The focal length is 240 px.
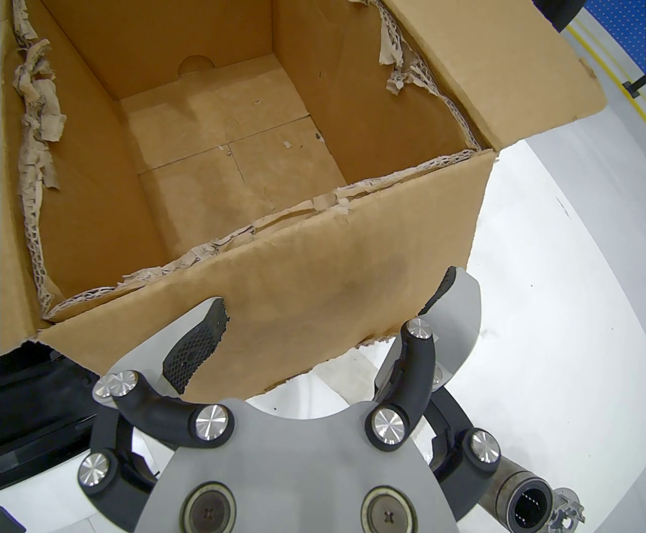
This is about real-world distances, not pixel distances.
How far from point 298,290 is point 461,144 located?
123mm

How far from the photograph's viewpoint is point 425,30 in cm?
13.5

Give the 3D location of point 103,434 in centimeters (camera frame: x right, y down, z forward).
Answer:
(-6.1, 5.2, 6.6)

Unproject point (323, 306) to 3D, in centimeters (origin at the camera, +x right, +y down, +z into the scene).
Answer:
(0.6, 2.8, 13.9)

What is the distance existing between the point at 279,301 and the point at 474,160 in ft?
0.403

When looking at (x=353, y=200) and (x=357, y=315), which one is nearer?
(x=353, y=200)

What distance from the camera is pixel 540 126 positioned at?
0.126m

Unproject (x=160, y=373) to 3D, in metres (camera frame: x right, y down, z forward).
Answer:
(-0.048, 0.036, 0.075)

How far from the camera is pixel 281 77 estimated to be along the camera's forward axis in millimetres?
311

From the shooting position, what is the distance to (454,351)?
76mm

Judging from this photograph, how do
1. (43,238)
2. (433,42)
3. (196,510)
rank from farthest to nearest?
(433,42) → (43,238) → (196,510)

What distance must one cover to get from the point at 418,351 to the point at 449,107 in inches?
5.27

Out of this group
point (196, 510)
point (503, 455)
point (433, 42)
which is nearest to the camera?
point (196, 510)

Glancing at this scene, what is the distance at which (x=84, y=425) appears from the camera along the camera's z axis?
0.552 metres

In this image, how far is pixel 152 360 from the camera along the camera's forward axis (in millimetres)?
78

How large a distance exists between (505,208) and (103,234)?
0.420 meters

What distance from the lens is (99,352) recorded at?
102 millimetres

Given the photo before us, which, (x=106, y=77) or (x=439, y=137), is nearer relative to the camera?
(x=439, y=137)

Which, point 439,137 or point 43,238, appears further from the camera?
point 439,137

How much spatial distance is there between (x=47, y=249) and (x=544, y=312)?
1.457 ft

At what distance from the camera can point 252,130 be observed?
293 millimetres

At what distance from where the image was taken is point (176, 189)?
0.270 metres

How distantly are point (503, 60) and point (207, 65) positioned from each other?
324 mm
